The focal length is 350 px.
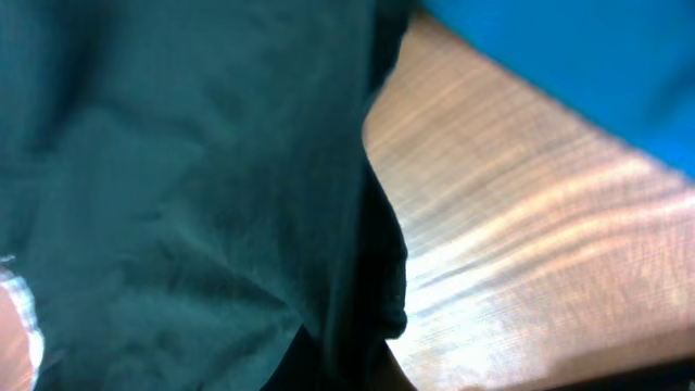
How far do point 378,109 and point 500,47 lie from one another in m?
0.068

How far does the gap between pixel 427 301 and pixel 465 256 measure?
0.145ft

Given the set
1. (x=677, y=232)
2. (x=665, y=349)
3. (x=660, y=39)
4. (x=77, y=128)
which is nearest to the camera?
(x=660, y=39)

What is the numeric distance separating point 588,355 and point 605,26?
0.188 meters

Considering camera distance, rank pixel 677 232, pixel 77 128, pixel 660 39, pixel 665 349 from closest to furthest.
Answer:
pixel 660 39 → pixel 677 232 → pixel 665 349 → pixel 77 128

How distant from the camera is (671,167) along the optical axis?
165 millimetres

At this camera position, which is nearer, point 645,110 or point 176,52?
point 645,110

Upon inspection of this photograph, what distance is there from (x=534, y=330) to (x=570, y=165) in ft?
0.358

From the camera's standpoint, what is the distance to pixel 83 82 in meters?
0.248

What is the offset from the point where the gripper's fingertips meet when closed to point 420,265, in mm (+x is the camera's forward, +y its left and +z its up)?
(135, -50, -12)

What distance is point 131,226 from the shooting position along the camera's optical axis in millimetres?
277

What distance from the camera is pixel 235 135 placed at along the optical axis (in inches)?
9.00

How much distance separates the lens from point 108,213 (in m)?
0.280

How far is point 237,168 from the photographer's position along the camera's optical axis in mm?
235

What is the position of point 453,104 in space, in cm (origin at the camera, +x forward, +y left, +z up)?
(18.7, -5.8, 4.8)

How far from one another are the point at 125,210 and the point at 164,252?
0.045 metres

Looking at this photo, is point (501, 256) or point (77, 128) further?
point (77, 128)

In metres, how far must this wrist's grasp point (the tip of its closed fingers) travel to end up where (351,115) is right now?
0.139

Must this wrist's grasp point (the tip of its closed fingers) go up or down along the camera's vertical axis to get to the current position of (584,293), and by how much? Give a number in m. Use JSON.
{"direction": "down", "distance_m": 0.023}

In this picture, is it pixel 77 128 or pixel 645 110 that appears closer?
pixel 645 110

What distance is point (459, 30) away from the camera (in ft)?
0.557

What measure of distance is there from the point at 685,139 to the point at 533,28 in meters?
0.084

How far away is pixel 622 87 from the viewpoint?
0.158m

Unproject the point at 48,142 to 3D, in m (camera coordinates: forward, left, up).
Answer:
(0.273, 0.232, 0.040)

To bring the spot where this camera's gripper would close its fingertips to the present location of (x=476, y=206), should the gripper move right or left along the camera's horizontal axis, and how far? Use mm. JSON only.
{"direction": "right", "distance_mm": 77}

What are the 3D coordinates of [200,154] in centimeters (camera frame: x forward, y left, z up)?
(24.0, 9.8, 2.7)

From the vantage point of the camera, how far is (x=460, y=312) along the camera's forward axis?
23.4 centimetres
